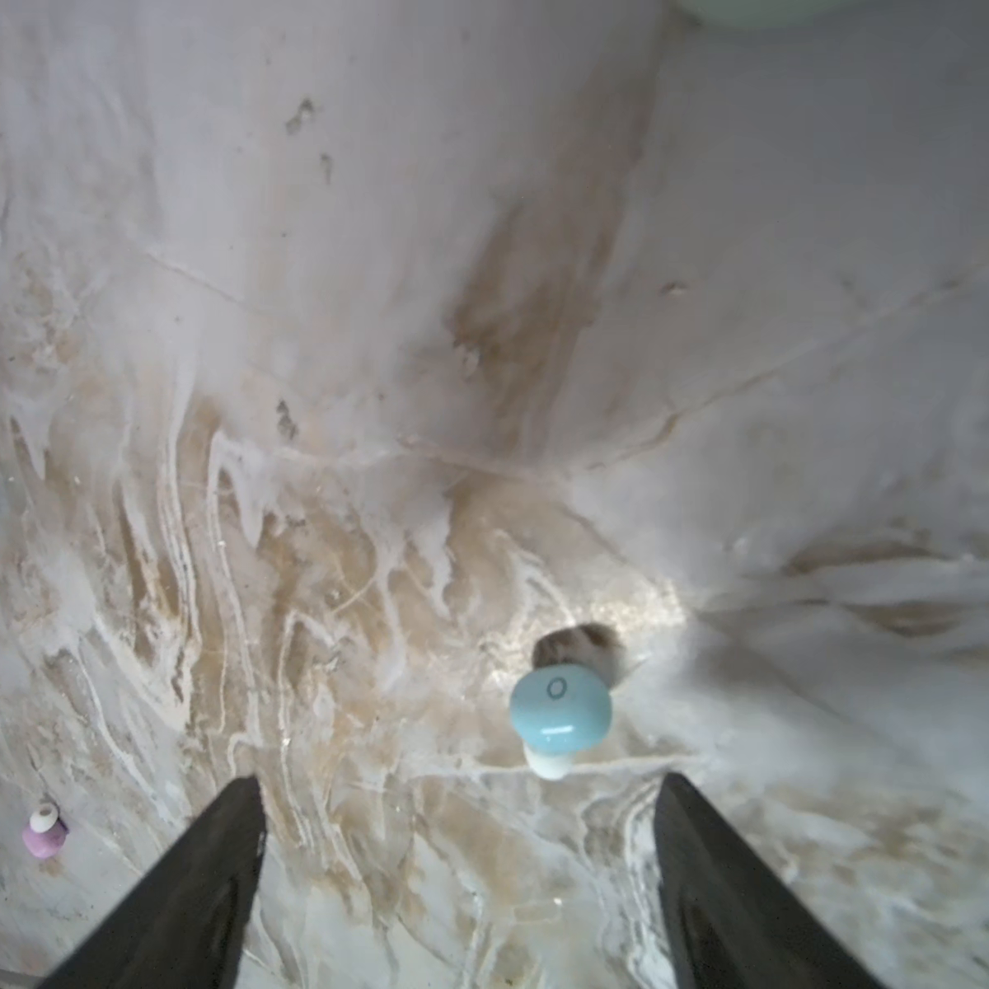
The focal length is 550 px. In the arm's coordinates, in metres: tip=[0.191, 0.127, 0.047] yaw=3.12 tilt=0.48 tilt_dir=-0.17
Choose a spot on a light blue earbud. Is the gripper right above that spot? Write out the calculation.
Light blue earbud: pixel (561, 705)
Where the gripper would land: (515, 712)
Error right in the image ≈ 0.009 m
Error up in the image ≈ 0.005 m
Image right, in the arm's axes = (cos(yaw), sin(yaw)) = (cos(3.12), sin(3.12)) = (-1.000, 0.022)
Image up, in the arm's axes = (-sin(yaw), cos(yaw)) = (-0.022, -1.000)
Move = error right × image right + error up × image up = 0.009 × (-1.000, 0.022) + 0.005 × (-0.022, -1.000) = (-0.009, -0.005) m
Target = tip + move = (0.191, 0.127) + (-0.009, -0.005) = (0.182, 0.122) m
Distance to move = √((-0.009)² + (-0.005)²) = 0.010 m
Lined up (within 0.02 m)? 0.010 < 0.02, so yes
